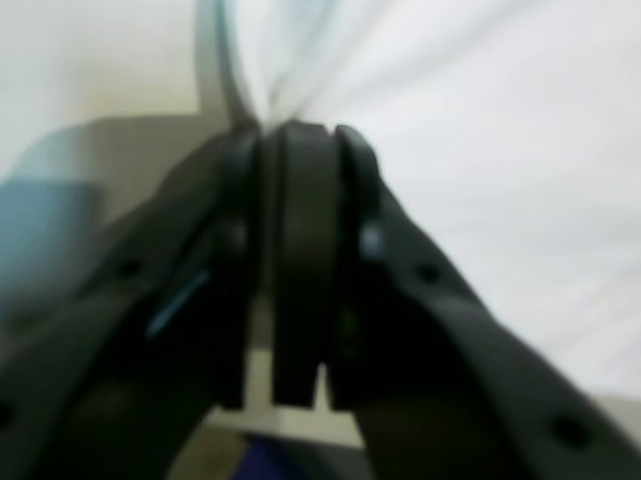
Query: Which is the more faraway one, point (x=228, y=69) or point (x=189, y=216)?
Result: point (x=228, y=69)
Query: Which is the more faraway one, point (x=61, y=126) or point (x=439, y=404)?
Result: point (x=61, y=126)
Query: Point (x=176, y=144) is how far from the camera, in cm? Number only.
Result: 12.1
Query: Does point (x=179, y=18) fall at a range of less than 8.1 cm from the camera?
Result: No
